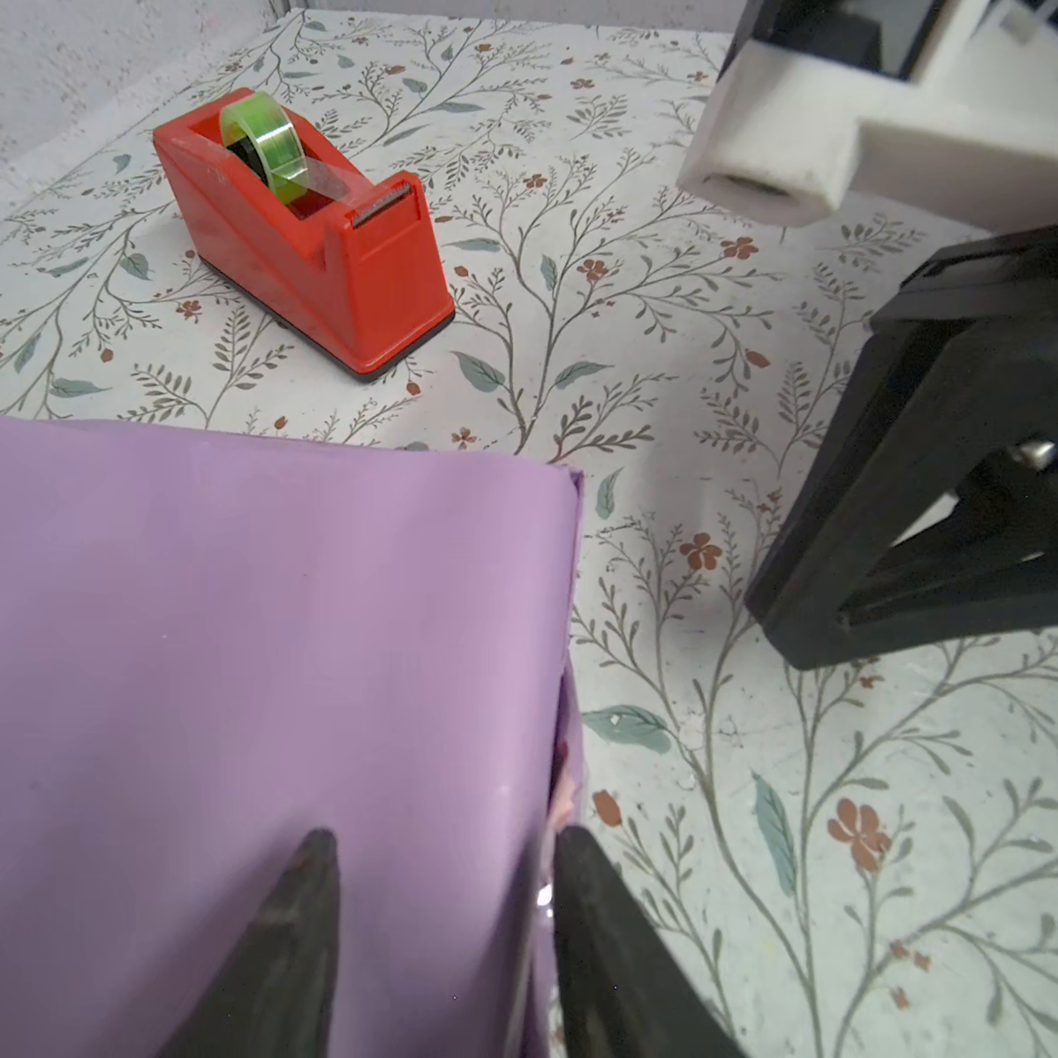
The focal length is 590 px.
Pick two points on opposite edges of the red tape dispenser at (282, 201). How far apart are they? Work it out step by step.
Real size ≈ 16.2 cm
Edge pixels: (170, 121), (449, 321)
Size in the image = √((449 − 170)² + (321 − 121)²) = 343 px
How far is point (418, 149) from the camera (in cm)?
39.7
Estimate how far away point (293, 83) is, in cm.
47.6
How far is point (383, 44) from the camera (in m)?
0.51
